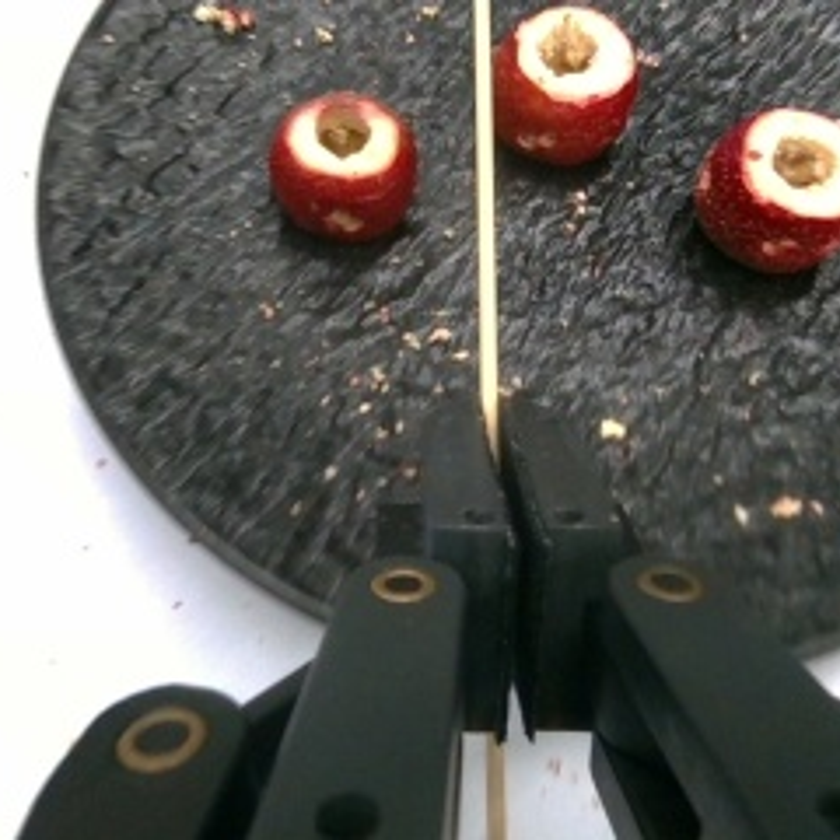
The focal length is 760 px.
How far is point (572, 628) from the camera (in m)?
0.077
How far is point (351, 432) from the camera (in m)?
0.138
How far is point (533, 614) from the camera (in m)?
0.079
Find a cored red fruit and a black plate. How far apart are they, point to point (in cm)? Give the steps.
Cored red fruit: at (341, 166), depth ≈ 14.3 cm
Black plate: at (194, 404), depth ≈ 13.4 cm
Offset in the image plane ≈ 5.2 cm
Depth offset = 14.3 - 13.4 = 0.9 cm
Straight-line distance = sqrt(offset in the image plane^2 + depth offset^2) = sqrt(5.2^2 + 0.9^2) = 5.3 cm
